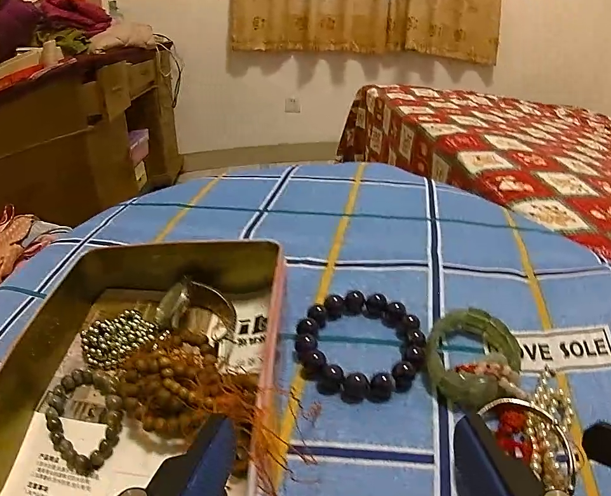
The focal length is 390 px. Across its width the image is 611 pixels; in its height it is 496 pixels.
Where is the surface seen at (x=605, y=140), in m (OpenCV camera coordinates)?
(0.887, -0.382, 0.906)

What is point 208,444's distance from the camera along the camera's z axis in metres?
0.089

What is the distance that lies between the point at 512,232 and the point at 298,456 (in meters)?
0.277

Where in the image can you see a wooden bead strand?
(173,383)

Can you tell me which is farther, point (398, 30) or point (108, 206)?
point (398, 30)

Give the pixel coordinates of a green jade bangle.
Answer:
(474, 319)

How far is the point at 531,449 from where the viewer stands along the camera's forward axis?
0.145 metres

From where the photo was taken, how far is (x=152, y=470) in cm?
15.4

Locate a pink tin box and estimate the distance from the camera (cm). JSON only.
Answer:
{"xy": [22, 364], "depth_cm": 17.3}

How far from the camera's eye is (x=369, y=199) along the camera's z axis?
38.5 centimetres

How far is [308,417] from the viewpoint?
7.22 inches

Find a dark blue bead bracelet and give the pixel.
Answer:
(355, 387)

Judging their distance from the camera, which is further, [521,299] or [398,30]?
[398,30]

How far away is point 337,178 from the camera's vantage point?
1.406ft

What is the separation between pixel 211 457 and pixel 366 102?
4.164 feet

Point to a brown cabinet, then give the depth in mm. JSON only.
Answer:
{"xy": [60, 141], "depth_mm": 966}

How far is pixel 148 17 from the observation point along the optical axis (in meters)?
1.744

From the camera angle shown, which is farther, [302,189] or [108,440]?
[302,189]

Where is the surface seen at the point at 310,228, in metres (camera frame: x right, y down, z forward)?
(0.004, -0.017, 0.339)

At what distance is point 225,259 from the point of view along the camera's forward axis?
25.4 centimetres

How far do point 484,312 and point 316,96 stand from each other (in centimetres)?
211.1

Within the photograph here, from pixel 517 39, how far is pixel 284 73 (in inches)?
55.40
